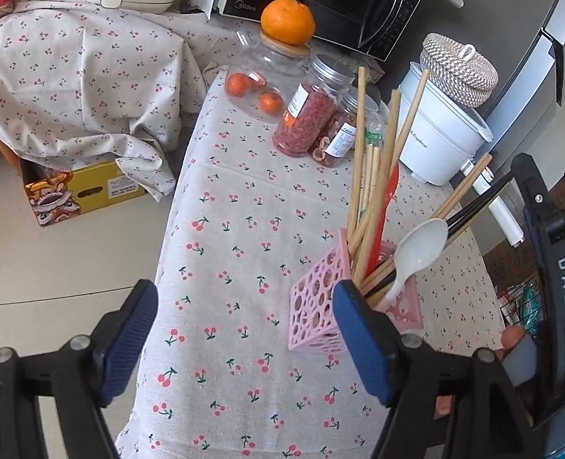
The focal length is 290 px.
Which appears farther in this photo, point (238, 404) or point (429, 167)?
point (429, 167)

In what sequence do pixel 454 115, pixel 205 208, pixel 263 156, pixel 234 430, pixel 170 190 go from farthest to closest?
1. pixel 170 190
2. pixel 454 115
3. pixel 263 156
4. pixel 205 208
5. pixel 234 430

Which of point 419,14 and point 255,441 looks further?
point 419,14

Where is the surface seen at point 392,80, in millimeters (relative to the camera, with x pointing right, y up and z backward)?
(353, 447, -755)

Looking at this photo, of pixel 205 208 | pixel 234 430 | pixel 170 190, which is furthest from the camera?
pixel 170 190

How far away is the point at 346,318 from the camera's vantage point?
10.6 centimetres

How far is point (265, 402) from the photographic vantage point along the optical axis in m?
0.212

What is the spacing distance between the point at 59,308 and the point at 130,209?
0.921 feet

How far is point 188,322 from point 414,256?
0.604 ft

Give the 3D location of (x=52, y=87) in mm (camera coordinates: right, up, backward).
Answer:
(-359, 225, -305)

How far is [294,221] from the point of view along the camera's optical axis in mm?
340

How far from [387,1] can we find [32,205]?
33.73 inches

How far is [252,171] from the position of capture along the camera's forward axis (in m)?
0.356

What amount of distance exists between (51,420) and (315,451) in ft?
1.593

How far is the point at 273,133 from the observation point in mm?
423

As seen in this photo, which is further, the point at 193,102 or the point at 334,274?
the point at 193,102

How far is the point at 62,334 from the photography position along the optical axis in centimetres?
38.8

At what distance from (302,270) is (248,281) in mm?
65

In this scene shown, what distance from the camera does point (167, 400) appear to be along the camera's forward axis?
0.181 m

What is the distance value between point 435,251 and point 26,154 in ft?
2.009

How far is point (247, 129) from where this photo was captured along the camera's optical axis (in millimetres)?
402

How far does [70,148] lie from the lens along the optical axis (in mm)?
400

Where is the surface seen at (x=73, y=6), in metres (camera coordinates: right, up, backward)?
(-0.313, 0.348, -0.252)
